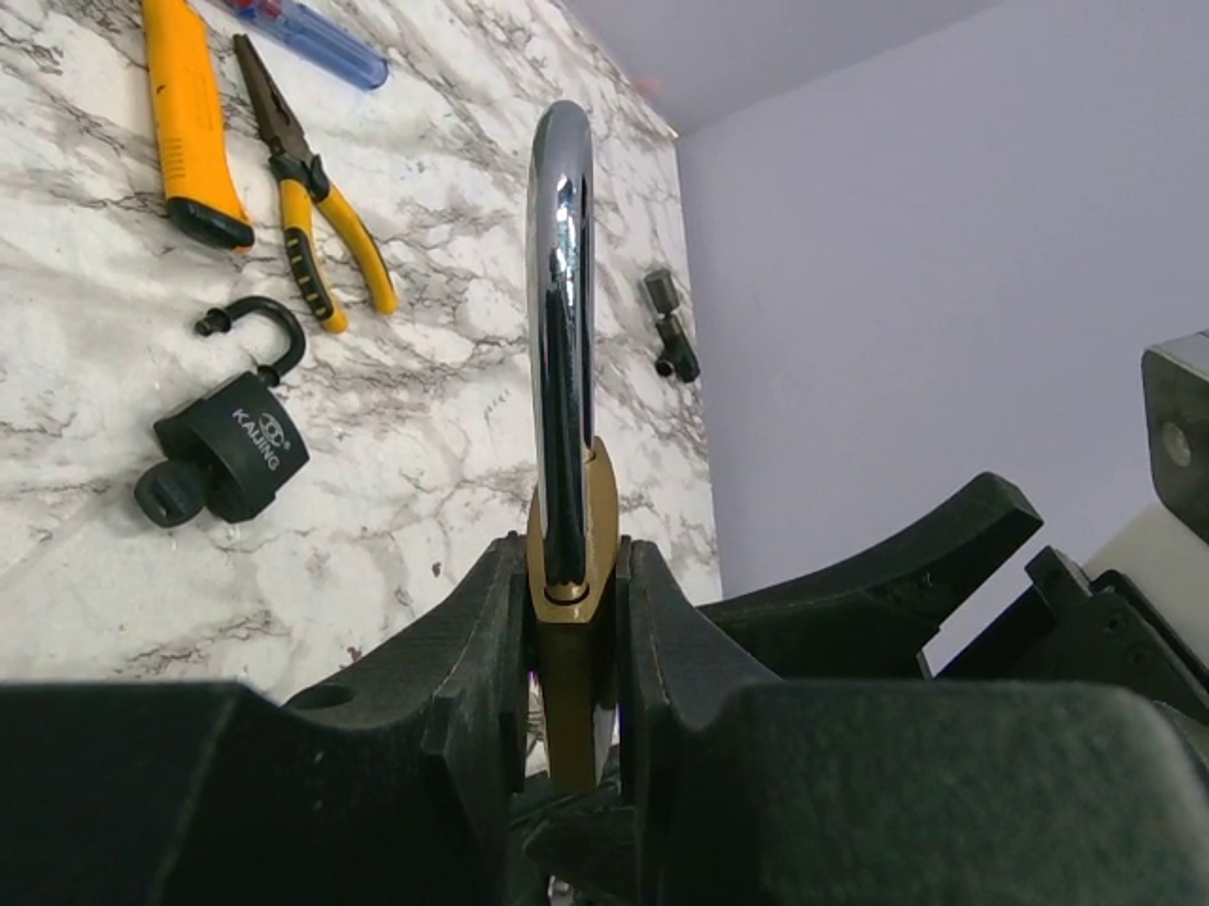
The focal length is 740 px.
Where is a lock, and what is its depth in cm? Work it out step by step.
Location: (233, 444)
Edges: (193, 403), (307, 450)
Size in the image = sqrt((307 - 193)**2 + (450 - 403)**2) = 123 px
True size ~ 5.7 cm
Depth = focal length * true size / size in the image = 740 * 5.7 / 123 = 34.3 cm
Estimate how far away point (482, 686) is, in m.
0.09
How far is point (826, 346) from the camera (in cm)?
84.2
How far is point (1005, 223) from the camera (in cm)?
76.2
